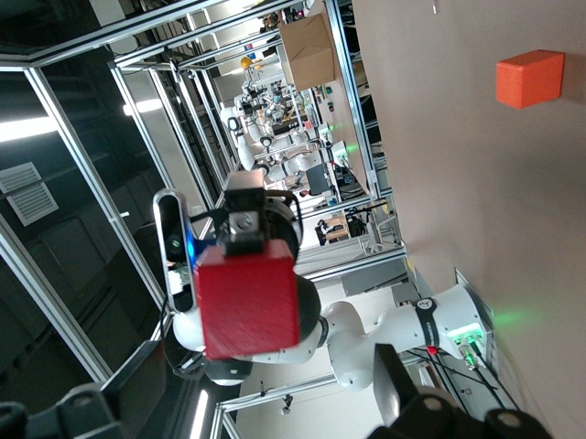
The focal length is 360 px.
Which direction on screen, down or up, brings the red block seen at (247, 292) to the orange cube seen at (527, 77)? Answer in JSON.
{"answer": "up"}
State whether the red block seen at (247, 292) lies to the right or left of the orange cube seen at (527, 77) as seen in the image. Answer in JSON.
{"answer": "left"}
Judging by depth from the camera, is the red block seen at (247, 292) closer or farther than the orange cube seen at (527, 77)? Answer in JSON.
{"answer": "closer"}
